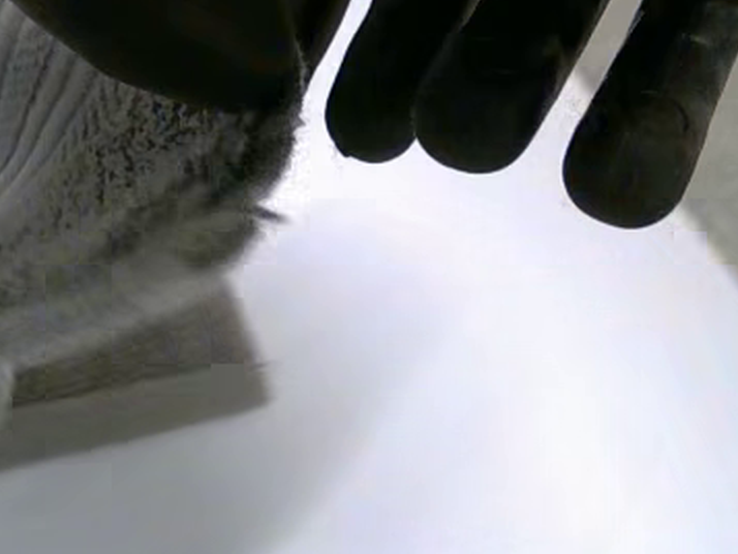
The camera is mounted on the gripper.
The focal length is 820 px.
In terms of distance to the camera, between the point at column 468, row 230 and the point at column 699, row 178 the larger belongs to the point at column 699, row 178.
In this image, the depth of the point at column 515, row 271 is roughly 54.2 centimeters.
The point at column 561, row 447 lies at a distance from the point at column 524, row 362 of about 5.5 centimeters.
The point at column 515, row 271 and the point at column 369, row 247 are 11.5 centimeters apart.
